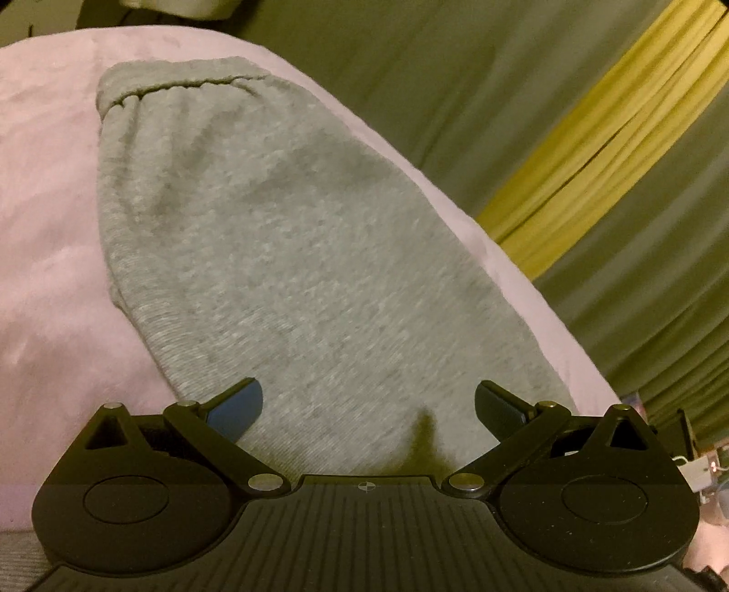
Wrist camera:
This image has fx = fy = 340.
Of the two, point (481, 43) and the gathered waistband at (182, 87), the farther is point (481, 43).
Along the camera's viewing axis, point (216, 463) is 6.4 centimeters out.
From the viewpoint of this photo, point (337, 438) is 14.5 centimeters away.
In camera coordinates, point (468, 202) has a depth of 106.9 centimeters.
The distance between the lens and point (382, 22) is 88.1 centimeters.
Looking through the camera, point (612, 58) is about 61.3 centimeters away.
